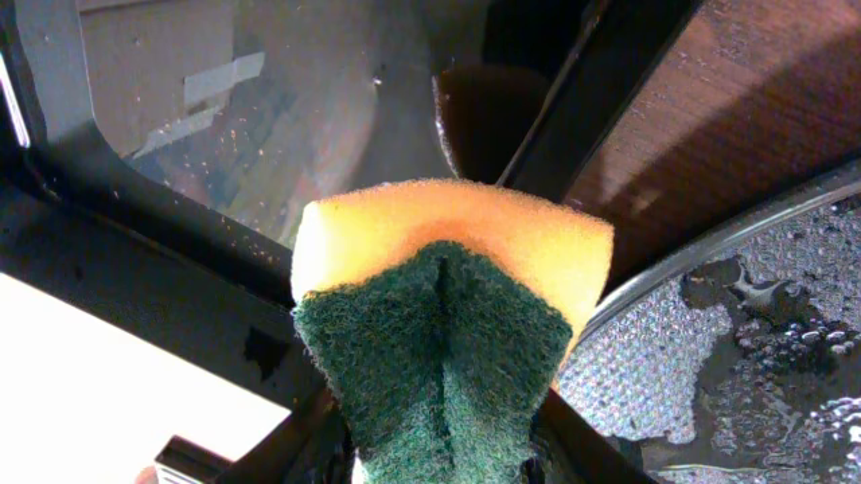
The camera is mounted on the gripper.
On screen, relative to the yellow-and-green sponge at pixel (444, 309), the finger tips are lower.
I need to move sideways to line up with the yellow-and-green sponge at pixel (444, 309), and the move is 3 mm right.
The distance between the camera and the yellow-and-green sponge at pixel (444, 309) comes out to 69 mm.
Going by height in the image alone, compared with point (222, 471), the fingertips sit higher.
